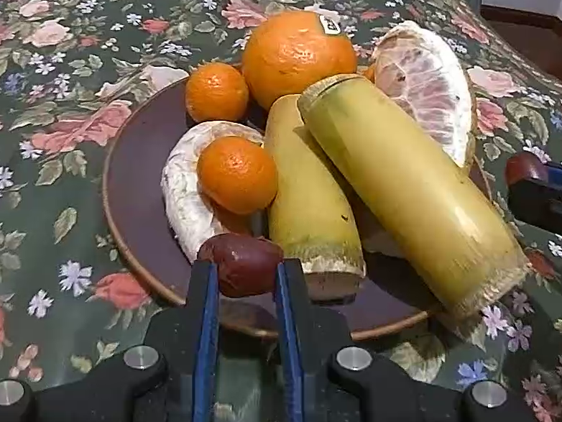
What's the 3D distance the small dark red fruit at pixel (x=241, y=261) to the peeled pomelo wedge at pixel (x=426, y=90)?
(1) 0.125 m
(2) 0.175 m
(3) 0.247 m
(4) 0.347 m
1
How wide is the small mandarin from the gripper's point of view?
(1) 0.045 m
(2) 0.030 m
2
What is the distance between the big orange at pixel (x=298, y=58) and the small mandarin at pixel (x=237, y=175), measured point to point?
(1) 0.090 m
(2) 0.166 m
1
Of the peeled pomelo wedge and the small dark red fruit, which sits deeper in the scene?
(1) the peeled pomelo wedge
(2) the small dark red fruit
1
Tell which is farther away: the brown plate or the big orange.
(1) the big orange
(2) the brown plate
1
